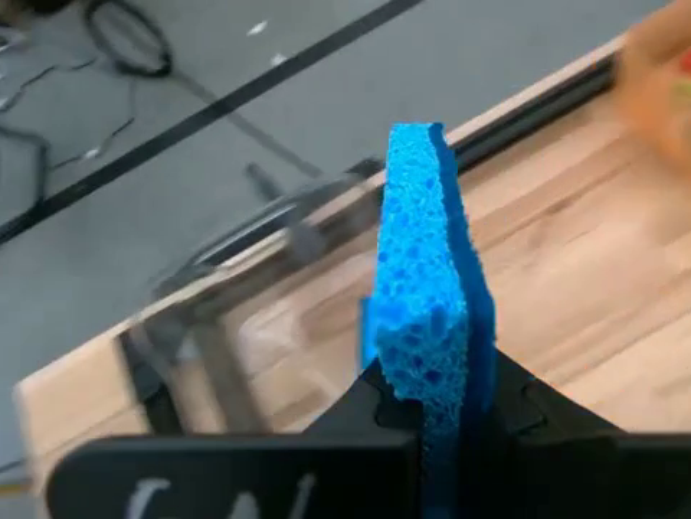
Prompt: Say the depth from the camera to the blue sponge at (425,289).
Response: Around 0.07m.

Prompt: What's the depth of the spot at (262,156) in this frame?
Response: Around 1.49m.

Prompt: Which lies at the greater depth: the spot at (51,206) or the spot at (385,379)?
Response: The spot at (51,206).

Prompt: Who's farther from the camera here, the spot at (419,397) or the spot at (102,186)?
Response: The spot at (102,186).

